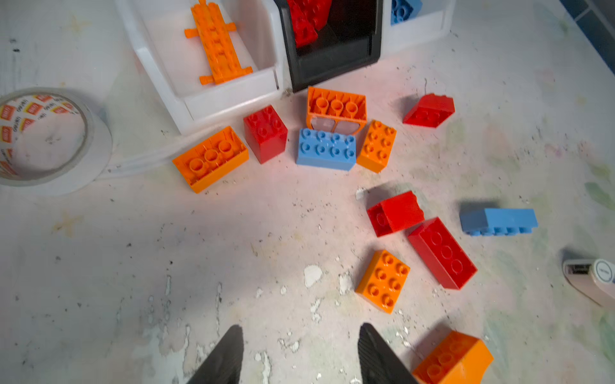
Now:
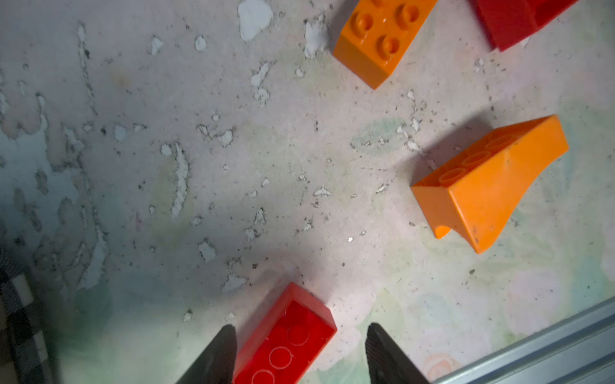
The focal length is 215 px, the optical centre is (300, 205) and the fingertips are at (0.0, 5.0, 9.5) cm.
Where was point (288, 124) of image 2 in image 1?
[332, 335]
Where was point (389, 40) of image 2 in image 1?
[388, 297]
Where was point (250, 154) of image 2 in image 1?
[309, 356]
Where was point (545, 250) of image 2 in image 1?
out of view
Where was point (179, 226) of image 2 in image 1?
out of view
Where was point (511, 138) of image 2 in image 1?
[462, 347]
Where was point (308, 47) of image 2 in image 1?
[341, 289]
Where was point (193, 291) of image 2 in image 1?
out of view
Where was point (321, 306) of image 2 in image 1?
out of view
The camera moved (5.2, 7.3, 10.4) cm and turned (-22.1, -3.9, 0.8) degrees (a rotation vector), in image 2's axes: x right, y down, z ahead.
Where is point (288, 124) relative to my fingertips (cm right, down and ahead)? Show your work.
Same point in image 1: (332, 335)
Lens distortion: small, but non-square pixels can throw off triangulation
Estimated depth ≈ 12.4 cm
Right of the camera ≈ -0.7 cm
Down from the camera ≈ -4.4 cm
From the fingertips = (right, down, depth) − fingertips = (-0.7, -4.4, 12.4) − (0.0, 5.0, 9.5) = (-0.7, -9.4, 2.9) cm
Would closing now pinch that exact spot? no
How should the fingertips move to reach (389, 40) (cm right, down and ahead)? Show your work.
Same point in image 1: (388, 297)
Lens distortion: small, but non-square pixels can throw off triangulation
Estimated depth ≈ 10.5 cm
Right of the camera ≈ 4.4 cm
Down from the camera ≈ -7.5 cm
From the fingertips = (right, down, depth) − fingertips = (4.4, -7.5, 10.5) − (0.0, 5.0, 9.5) = (4.4, -12.5, 1.0) cm
Would closing now pinch that exact spot? no
